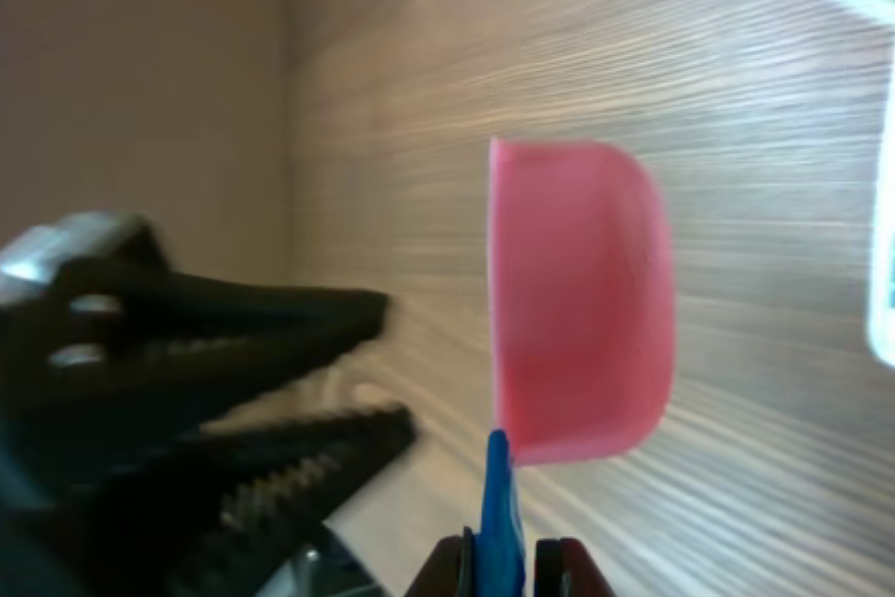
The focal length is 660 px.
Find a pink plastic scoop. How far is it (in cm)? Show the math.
Location: (583, 277)
Edges: (576, 143), (587, 459)
Span in pixels = sqrt((587 - 576)**2 + (459 - 143)**2) = 316 px
True span ~ 5.9 cm
Distance from the camera = focal length * true span / span in pixels = 660 * 5.9 / 316 = 12.3 cm
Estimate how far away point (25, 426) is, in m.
0.112
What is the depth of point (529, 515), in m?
0.418
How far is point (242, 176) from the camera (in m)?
0.735
